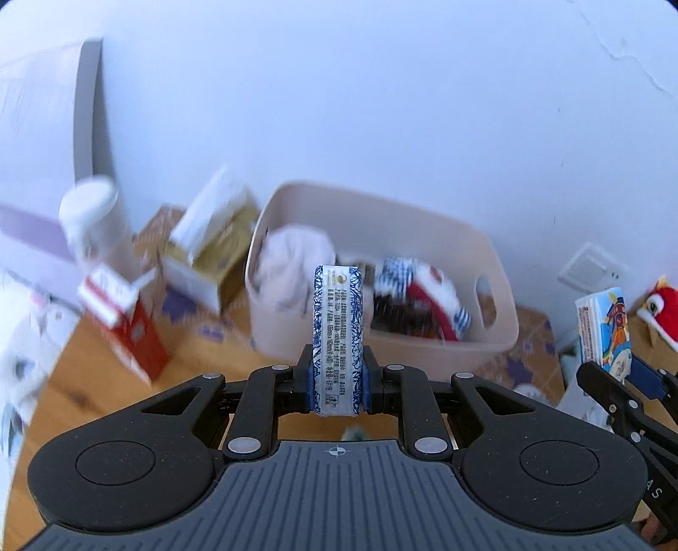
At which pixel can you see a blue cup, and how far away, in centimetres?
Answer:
Not found.
Of point column 287, row 381 and point column 399, row 542, which one is farther from the camera?
Answer:
point column 287, row 381
Check: the narrow blue-and-white tissue pack nearer than 20 cm to camera?
Answer:
Yes.
Give me the range from the camera to point column 365, row 452. (in centimetres) Round it.
Answer:
6
